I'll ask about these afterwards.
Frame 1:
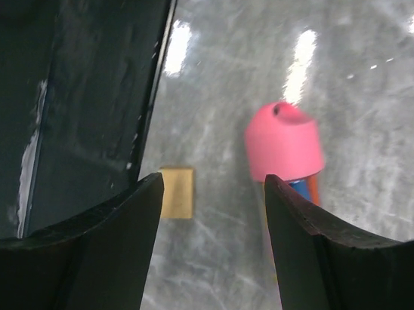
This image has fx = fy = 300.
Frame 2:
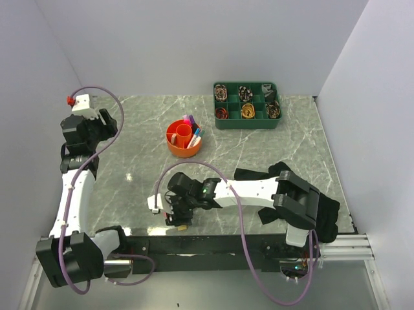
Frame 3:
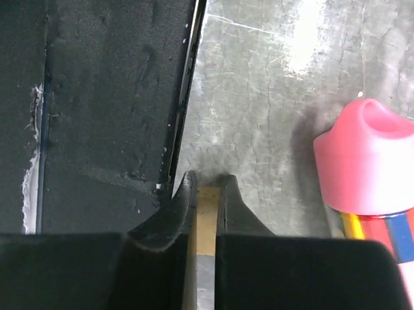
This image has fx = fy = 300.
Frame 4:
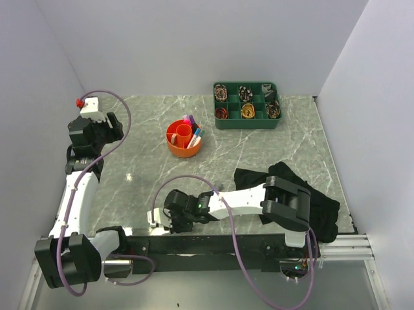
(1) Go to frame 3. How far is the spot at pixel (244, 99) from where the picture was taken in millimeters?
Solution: Its depth is about 143 millimetres.
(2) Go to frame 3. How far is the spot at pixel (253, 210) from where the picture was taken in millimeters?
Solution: About 159 millimetres.
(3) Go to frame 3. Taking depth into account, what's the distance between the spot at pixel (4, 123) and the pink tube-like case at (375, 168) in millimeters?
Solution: Straight line: 168 millimetres.
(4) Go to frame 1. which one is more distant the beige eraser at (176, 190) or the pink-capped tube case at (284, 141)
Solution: The beige eraser, it's more distant.
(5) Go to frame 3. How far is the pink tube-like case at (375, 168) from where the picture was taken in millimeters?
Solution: Estimated at 108 millimetres.
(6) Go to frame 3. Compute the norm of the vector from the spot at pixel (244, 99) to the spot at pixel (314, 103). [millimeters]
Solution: Just about 34 millimetres.
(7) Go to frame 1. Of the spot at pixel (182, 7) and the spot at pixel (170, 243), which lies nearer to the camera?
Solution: The spot at pixel (182, 7) is nearer.
